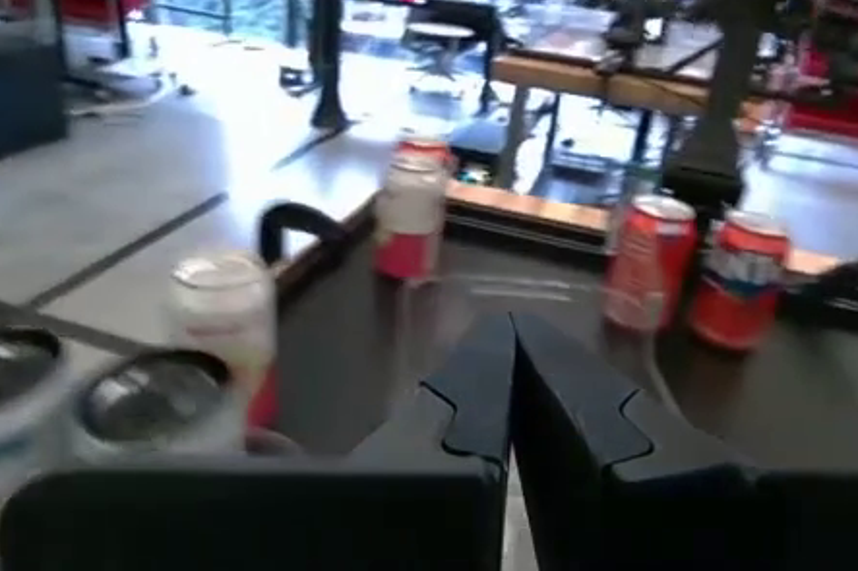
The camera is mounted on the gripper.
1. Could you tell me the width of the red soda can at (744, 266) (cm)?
Approx. 6.7 centimeters
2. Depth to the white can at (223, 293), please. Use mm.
Approx. 386 millimeters
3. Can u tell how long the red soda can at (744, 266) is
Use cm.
Approx. 12.9 centimeters
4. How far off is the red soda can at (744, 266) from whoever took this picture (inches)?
Approx. 22.1 inches
